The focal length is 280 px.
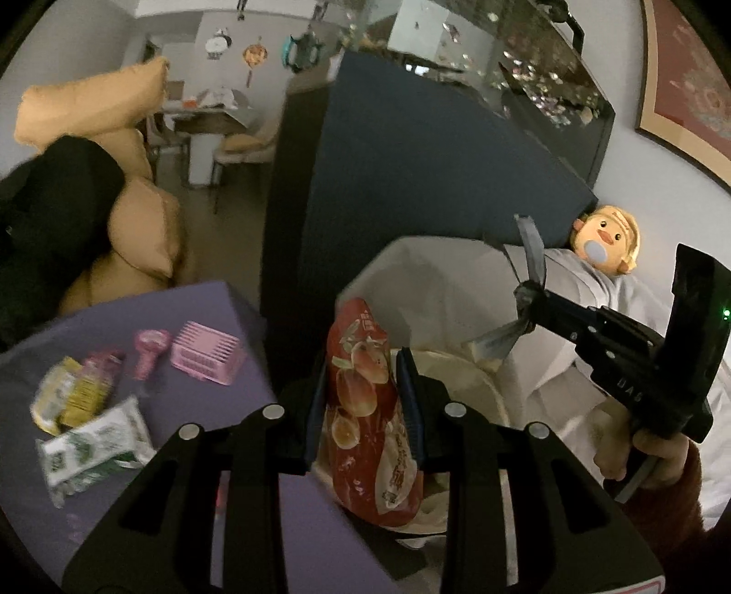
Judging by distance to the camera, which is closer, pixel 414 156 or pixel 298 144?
pixel 414 156

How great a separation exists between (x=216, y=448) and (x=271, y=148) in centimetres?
212.3

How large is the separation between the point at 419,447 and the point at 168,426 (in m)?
0.285

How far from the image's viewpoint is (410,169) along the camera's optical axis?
15.90 inches

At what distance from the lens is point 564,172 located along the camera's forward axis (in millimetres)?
561

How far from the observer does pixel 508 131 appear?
16.58 inches

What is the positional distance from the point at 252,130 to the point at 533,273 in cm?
246.9

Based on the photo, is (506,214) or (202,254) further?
(202,254)

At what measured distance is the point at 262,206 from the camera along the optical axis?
2.158m

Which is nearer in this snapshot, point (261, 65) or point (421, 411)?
point (421, 411)

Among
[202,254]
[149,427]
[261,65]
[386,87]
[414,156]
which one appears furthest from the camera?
[261,65]

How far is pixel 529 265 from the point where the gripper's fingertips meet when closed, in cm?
13.7

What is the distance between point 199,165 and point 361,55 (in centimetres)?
257.2

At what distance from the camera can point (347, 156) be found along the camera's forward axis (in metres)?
0.357

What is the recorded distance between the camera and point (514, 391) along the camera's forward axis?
0.933 feet

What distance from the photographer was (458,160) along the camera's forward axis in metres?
0.425

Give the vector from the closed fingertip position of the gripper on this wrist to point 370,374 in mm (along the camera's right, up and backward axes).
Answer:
(4, 5, 33)

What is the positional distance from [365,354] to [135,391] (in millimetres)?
310

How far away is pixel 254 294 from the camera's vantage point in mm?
1316

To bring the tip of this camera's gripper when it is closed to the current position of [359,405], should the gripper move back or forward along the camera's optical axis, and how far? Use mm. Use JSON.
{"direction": "back", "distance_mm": 37}

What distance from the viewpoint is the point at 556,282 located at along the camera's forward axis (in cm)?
44.6

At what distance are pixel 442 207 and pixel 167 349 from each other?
0.492 metres

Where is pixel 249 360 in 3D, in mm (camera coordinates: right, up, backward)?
(-139, -84, -321)

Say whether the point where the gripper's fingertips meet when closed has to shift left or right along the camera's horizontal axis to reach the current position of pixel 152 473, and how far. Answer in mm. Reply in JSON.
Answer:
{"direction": "left", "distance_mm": 53}

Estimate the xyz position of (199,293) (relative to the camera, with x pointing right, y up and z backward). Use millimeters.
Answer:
(-257, -1, -394)

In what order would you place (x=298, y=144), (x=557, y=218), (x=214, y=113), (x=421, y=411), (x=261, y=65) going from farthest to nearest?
(x=261, y=65) > (x=214, y=113) > (x=557, y=218) > (x=298, y=144) > (x=421, y=411)

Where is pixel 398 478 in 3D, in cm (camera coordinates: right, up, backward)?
(1.4, -6.9, -8.8)
